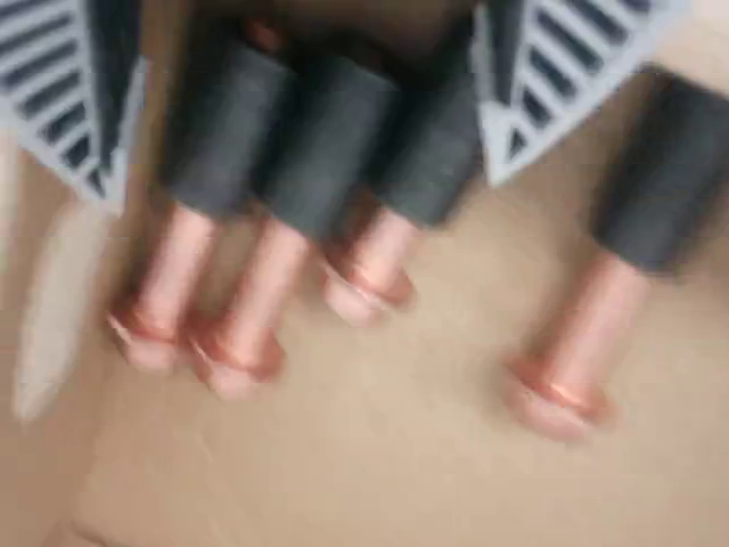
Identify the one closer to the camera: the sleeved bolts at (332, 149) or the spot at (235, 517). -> The sleeved bolts at (332, 149).
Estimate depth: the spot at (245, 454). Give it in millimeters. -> ~157 mm.
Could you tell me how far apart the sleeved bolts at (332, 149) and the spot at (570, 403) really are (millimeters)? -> ~86 mm.
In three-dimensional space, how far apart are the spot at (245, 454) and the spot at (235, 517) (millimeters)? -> ~22 mm.
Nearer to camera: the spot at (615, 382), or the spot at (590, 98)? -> The spot at (590, 98).
